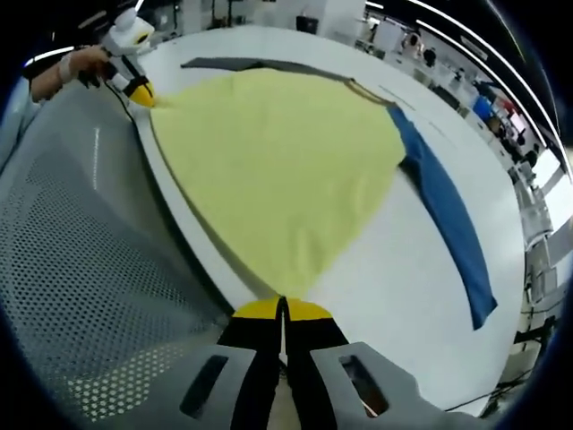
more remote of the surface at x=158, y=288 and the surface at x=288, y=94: the surface at x=288, y=94
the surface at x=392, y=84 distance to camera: 442 mm
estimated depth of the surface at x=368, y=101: 311 mm
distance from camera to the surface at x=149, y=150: 197 mm
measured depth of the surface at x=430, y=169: 227 mm
